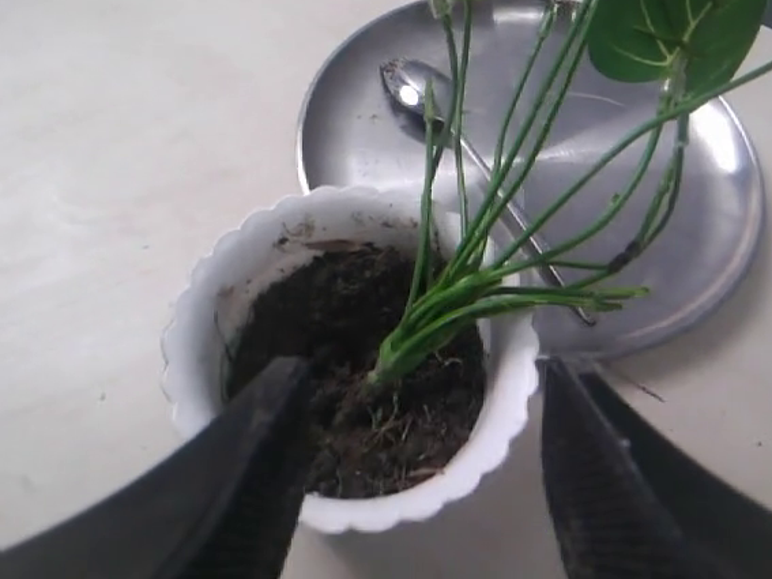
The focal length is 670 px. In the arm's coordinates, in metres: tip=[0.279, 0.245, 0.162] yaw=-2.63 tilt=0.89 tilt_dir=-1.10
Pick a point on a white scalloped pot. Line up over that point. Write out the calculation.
White scalloped pot: pixel (511, 398)
Spot straight below the gripper: (405, 498)
Gap right in the picture ≈ 0.035 m
Gap up in the picture ≈ 0.032 m
Picture right, in the arm's axes = (cos(yaw), sin(yaw)) = (cos(-2.63), sin(-2.63)) = (-0.872, -0.490)
Picture up, in the arm's axes = (-sin(yaw), cos(yaw)) = (0.490, -0.872)
Move = gap right × picture right + gap up × picture up = 0.035 × (-0.872, -0.490) + 0.032 × (0.490, -0.872) = (-0.015, -0.045) m
New position = tip + move = (0.279, 0.245) + (-0.015, -0.045) = (0.264, 0.200) m
Distance to move = √((-0.015)² + (-0.045)²) = 0.047 m
Lined up already (within 0.02 m)? 0.047 ≥ 0.02, so no
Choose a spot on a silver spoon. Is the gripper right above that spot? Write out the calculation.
Silver spoon: pixel (410, 81)
Spot straight below the gripper: (405, 498)
Gap right in the picture ≈ -0.001 m
Gap up in the picture ≈ 0.245 m
Picture right, in the arm's axes = (cos(yaw), sin(yaw)) = (cos(-2.63), sin(-2.63)) = (-0.872, -0.490)
Picture up, in the arm's axes = (-sin(yaw), cos(yaw)) = (0.490, -0.872)
Move = gap right × picture right + gap up × picture up = -0.001 × (-0.872, -0.490) + 0.245 × (0.490, -0.872) = (0.121, -0.213) m
New position = tip + move = (0.279, 0.245) + (0.121, -0.213) = (0.400, 0.032) m
Distance to move = √(0.121² + (-0.213)²) = 0.245 m
Lined up (within 0.02 m)? 0.245 ≥ 0.02, so no
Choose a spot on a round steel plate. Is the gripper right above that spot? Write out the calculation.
Round steel plate: pixel (708, 214)
Spot straight below the gripper: (405, 498)
Gap right in the picture ≈ 0.167 m
Gap up in the picture ≈ 0.164 m
Picture right, in the arm's axes = (cos(yaw), sin(yaw)) = (cos(-2.63), sin(-2.63)) = (-0.872, -0.490)
Picture up, in the arm's axes = (-sin(yaw), cos(yaw)) = (0.490, -0.872)
Move = gap right × picture right + gap up × picture up = 0.167 × (-0.872, -0.490) + 0.164 × (0.490, -0.872) = (-0.065, -0.225) m
New position = tip + move = (0.279, 0.245) + (-0.065, -0.225) = (0.214, 0.020) m
Distance to move = √((-0.065)² + (-0.225)²) = 0.234 m
Lined up (within 0.02 m)? 0.234 ≥ 0.02, so no
